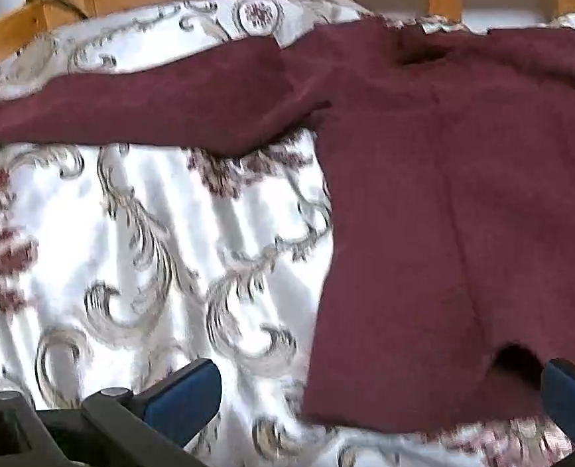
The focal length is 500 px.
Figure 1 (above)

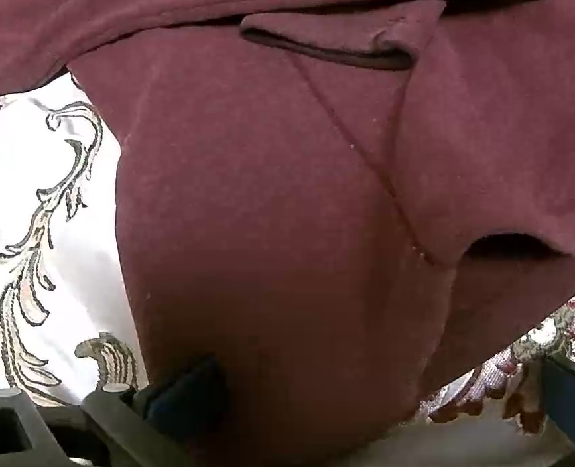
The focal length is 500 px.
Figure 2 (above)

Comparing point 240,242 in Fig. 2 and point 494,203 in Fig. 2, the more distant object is point 240,242 in Fig. 2.
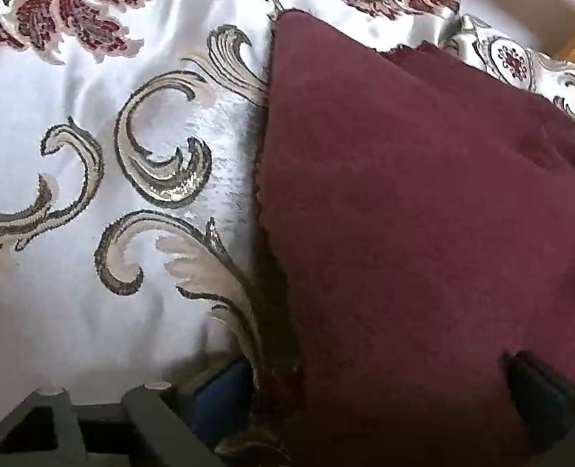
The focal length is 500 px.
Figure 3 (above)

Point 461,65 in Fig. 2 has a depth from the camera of 174 mm.
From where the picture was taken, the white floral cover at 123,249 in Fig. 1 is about 338 mm away.
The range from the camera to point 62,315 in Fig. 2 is 194 mm.
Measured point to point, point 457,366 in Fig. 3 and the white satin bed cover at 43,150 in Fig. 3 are 159 mm apart.
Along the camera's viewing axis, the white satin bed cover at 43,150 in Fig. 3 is 166 mm out.
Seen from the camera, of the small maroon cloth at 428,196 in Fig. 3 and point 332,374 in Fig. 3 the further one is the small maroon cloth at 428,196 in Fig. 3.
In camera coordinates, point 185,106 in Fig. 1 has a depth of 411 mm.
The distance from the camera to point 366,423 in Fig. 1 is 234 mm.
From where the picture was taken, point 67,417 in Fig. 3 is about 90 mm away.
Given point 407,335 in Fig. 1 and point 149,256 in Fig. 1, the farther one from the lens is point 149,256 in Fig. 1.
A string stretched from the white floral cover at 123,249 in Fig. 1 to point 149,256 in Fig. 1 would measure 22 mm.
